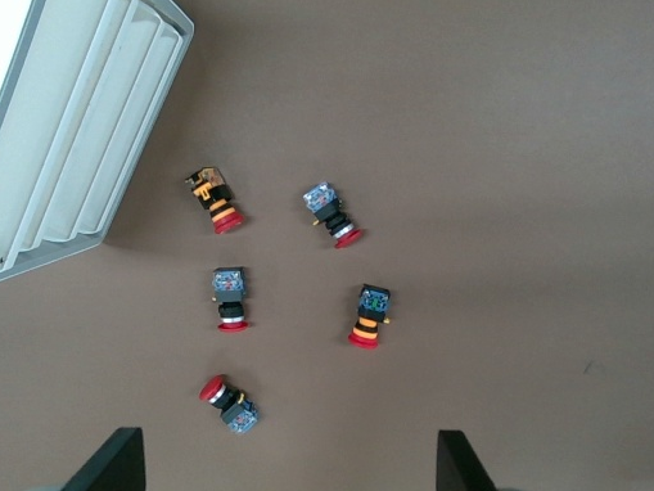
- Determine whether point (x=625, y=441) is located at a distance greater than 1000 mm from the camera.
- No
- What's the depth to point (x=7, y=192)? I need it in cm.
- Estimated at 37.6 cm.
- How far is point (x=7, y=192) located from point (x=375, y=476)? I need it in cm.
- Approximately 56.8 cm.
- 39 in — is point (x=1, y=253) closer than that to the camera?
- Yes
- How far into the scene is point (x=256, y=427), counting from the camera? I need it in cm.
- Close to 66.8 cm.
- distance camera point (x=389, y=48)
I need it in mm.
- 589 mm.
